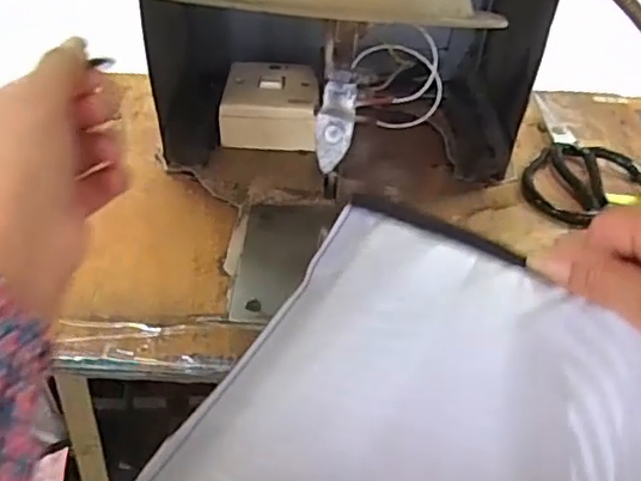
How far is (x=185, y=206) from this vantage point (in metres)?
0.554

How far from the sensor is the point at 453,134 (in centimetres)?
64.6

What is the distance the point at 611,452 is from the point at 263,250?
11.60 inches

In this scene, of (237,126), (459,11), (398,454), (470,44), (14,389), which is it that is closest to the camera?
(14,389)

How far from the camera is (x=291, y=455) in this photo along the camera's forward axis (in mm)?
301

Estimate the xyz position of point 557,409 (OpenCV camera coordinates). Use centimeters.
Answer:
(10.1, 7.2, 29.1)

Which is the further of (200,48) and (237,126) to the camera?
(200,48)

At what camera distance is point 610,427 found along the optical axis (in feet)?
0.952

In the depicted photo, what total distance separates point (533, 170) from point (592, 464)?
0.355m

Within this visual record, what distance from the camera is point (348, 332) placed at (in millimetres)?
310

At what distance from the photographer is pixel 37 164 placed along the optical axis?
0.289 meters

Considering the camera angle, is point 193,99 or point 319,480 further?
point 193,99

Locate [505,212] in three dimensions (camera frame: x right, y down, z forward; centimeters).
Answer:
(15.1, -2.3, 56.0)

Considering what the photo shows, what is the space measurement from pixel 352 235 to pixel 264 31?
41.0 cm

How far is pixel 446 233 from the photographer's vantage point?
0.328m

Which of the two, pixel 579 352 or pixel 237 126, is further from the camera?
pixel 237 126

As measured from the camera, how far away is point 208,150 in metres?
0.611

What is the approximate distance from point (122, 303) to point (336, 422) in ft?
0.731

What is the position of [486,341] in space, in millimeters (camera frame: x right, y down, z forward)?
(73, 45, 303)

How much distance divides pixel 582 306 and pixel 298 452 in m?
0.144

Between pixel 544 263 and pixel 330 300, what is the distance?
0.101 meters

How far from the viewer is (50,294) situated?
295 millimetres

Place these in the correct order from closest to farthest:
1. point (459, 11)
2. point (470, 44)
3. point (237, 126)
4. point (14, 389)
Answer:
point (14, 389) < point (459, 11) < point (237, 126) < point (470, 44)
